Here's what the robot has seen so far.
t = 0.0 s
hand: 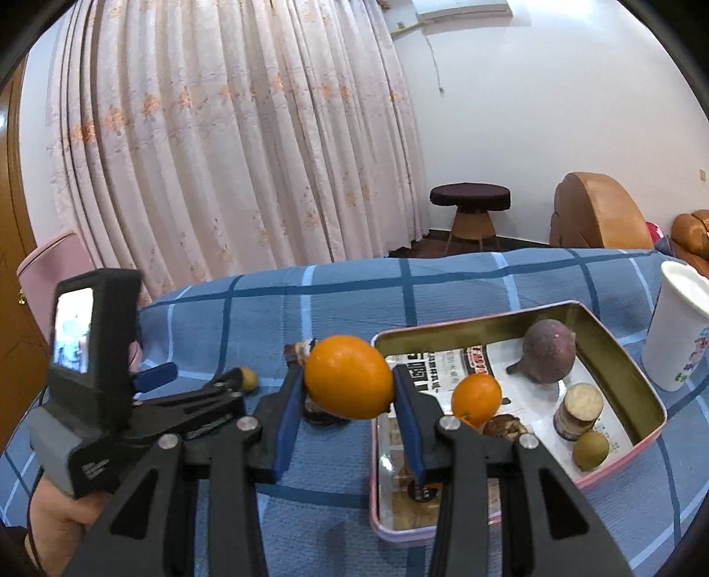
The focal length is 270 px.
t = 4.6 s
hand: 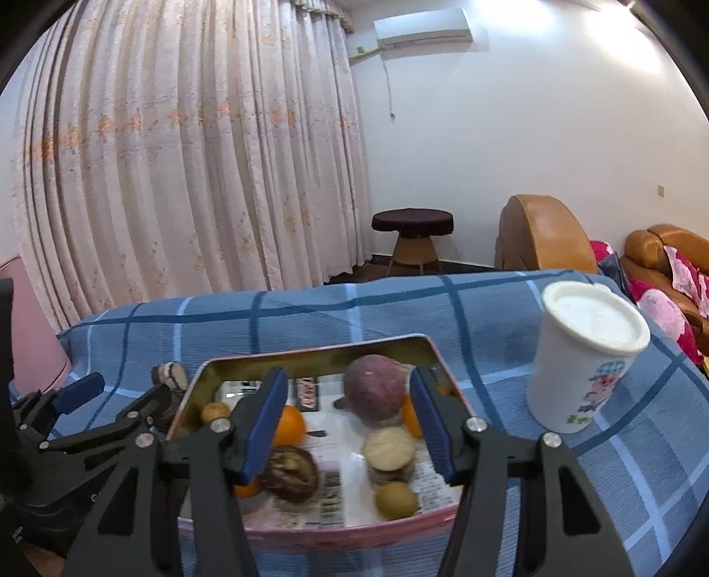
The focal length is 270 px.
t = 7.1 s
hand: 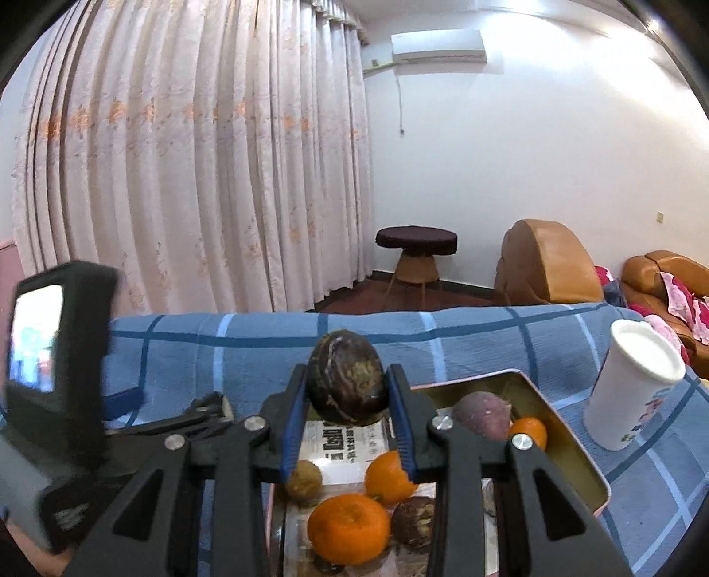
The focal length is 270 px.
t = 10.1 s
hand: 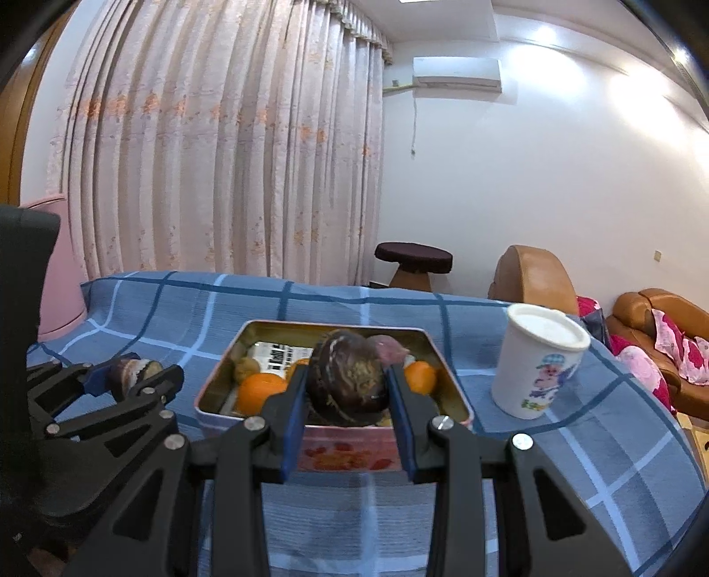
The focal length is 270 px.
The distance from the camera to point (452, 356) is 31.1 cm.
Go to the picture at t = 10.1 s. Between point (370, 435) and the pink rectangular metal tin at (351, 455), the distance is 2.3 cm.
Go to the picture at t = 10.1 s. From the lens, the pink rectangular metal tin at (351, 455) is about 16.4 cm away.
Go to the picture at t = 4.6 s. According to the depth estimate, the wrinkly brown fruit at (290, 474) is 13.3 cm from the camera.
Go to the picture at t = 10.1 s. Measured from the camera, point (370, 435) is 15.9 cm away.
